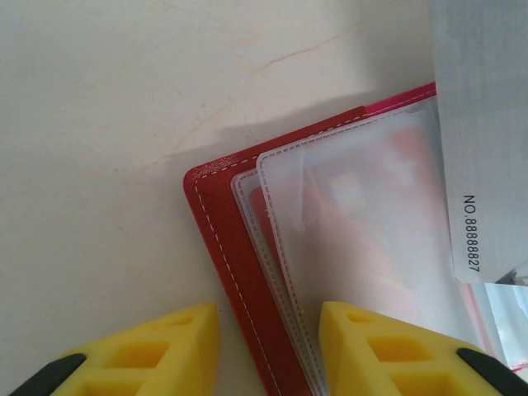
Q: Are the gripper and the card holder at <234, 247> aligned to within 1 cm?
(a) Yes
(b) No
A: b
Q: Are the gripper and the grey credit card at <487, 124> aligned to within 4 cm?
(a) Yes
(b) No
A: b
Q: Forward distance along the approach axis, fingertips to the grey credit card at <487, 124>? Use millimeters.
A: 12 mm
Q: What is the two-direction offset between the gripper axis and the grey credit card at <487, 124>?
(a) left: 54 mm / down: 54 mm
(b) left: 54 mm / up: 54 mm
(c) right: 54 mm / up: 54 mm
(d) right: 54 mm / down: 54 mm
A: c
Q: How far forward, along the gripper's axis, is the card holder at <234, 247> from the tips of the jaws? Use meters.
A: 0.009 m
